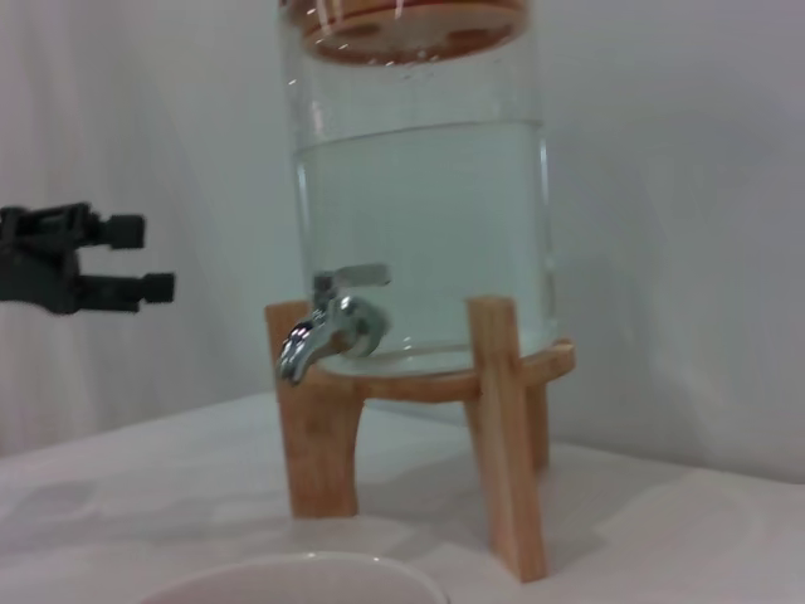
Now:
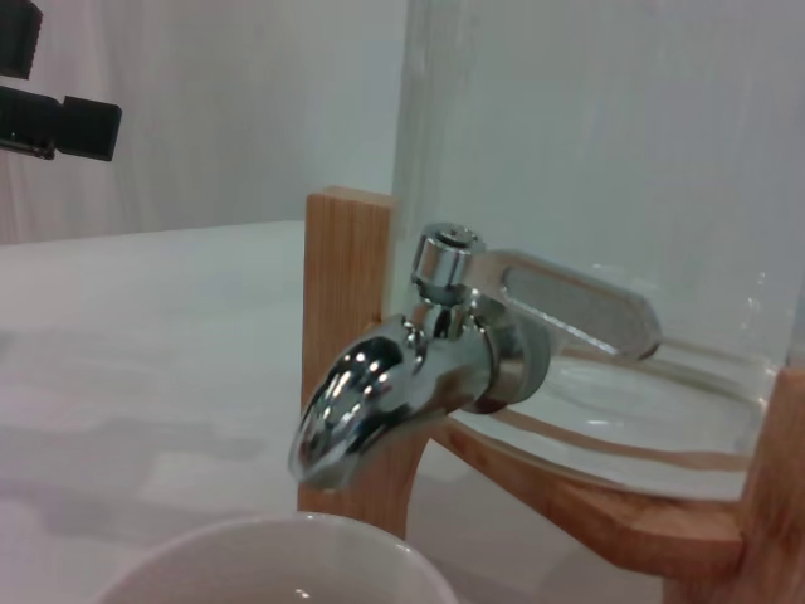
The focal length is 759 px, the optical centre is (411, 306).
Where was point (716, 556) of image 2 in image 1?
[467, 385]
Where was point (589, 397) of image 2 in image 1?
[404, 338]
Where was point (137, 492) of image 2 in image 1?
[187, 527]
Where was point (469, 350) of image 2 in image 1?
[341, 320]
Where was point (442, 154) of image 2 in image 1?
[317, 251]
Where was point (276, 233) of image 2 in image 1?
[247, 406]
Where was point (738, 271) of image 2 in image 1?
[443, 264]
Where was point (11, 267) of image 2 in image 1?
[57, 458]
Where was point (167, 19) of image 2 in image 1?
[141, 278]
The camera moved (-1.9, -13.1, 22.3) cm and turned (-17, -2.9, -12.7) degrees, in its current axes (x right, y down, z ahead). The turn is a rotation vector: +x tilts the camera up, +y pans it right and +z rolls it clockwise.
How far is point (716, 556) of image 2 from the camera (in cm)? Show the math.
Same point in image 1: (467, 385)
Lens distortion: small
Without the rotation = (467, 385) rotated by (17, 2.9, 12.7) degrees = (513, 174)
Shift in y = 174 - 556 = -382 px
Pixels from centre = 174 - 306 = -132 px
Depth = (focal length * move down - pixels from centre * move ahead) / shift = (759 * (-13.1) - (-132) * 22.3) / (-382) = (-9942.9 - (-2943.6)) / (-382) = -6999.3 / (-382) = 18.3 cm
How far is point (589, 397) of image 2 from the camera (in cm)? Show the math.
Same point in image 1: (404, 338)
Lens distortion: small
Without the rotation = (404, 338) rotated by (17, 2.9, 12.7) degrees = (461, 112)
Shift in y = 112 - 397 = -285 px
Pixels from centre = 112 - 306 = -194 px
Depth = (focal length * move down - pixels from centre * move ahead) / shift = (759 * (-13.1) - (-194) * 22.3) / (-285) = (-9942.9 - (-4326.2)) / (-285) = -5616.7 / (-285) = 19.7 cm
